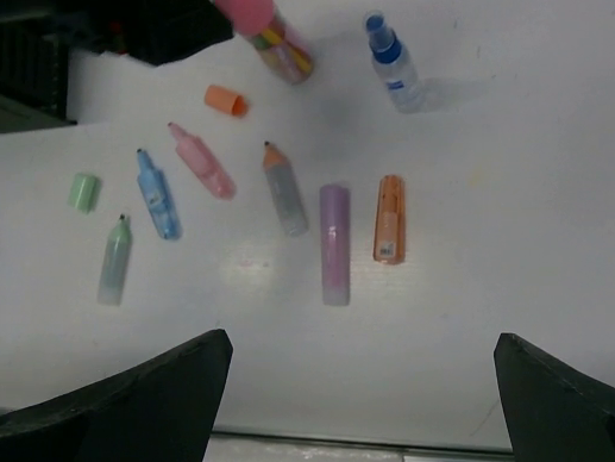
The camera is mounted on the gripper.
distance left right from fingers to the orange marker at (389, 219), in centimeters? Approximately 1.5 cm right.
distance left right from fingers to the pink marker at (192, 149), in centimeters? Approximately 19.8 cm left.
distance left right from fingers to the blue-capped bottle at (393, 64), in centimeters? Approximately 1.6 cm right.
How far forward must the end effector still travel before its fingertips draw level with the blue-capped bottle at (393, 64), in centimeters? 28.8 cm ahead.
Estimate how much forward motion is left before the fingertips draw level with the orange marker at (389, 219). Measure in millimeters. Approximately 250 mm.
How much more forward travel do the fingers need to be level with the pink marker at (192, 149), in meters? 0.352 m ahead.
